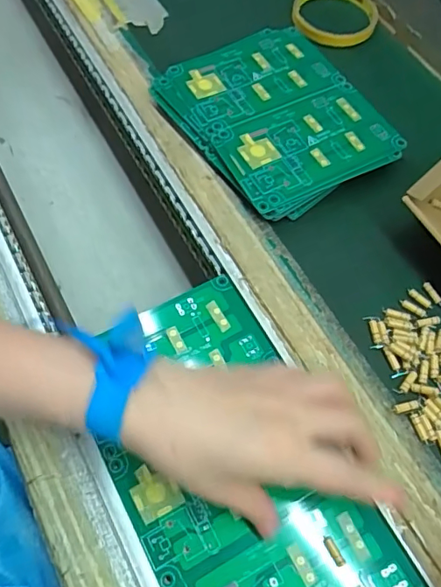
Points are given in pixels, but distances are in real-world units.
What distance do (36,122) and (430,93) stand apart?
1.437ft

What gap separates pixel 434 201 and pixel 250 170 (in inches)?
5.63

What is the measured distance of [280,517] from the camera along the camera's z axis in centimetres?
31.6

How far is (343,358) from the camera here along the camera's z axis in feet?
1.157

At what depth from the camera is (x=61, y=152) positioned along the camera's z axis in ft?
1.914

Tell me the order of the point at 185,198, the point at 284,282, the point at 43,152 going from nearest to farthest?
the point at 284,282, the point at 185,198, the point at 43,152

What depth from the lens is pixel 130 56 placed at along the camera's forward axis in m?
0.485

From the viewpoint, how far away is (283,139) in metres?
0.414

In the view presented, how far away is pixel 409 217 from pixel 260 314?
0.508 ft

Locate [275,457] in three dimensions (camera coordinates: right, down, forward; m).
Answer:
(0.028, 0.085, 0.263)

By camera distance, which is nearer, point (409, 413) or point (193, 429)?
point (193, 429)

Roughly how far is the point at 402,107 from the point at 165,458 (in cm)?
38.8

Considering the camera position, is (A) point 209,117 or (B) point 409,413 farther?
(A) point 209,117

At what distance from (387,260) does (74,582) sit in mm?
307

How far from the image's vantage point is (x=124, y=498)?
1.054 feet

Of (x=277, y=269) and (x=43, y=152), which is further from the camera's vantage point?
(x=43, y=152)

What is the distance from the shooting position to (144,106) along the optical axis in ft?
1.485

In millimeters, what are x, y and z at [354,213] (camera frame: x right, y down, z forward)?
(109, -64, 414)

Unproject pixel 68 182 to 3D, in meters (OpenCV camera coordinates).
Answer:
(-0.169, -0.123, 0.564)

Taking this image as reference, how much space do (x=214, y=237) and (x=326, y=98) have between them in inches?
6.29

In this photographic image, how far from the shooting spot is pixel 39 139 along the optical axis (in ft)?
1.946

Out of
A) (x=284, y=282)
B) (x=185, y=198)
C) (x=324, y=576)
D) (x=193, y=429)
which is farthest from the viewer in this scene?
(x=185, y=198)

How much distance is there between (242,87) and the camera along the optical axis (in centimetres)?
44.0
